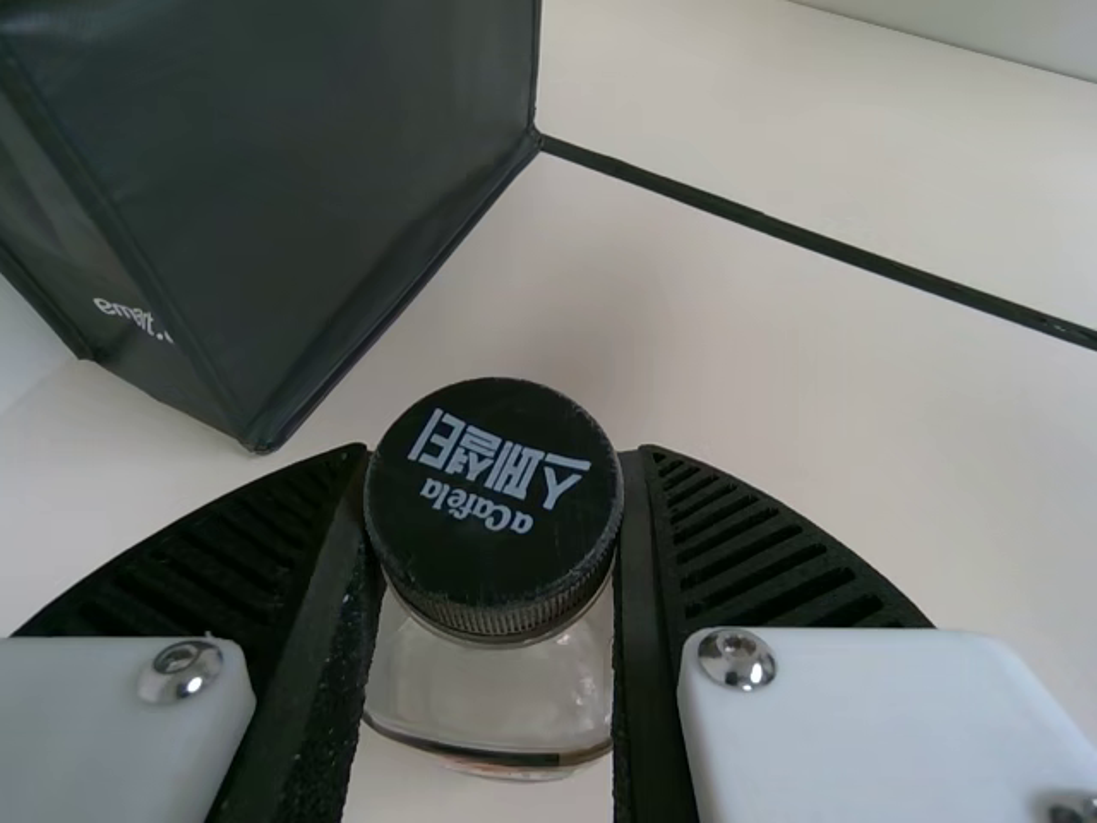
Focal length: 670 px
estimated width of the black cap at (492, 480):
39 mm
